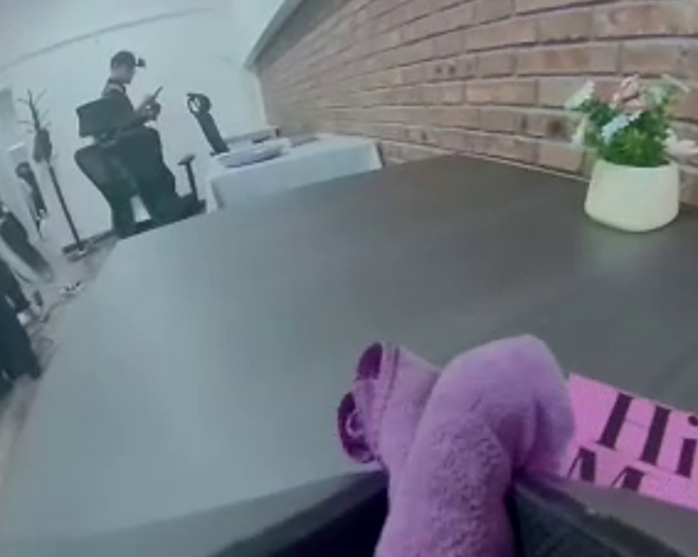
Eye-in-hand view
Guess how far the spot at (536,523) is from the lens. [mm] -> 73 mm
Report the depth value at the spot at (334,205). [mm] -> 637 mm
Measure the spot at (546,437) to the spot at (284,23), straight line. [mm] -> 2630 mm
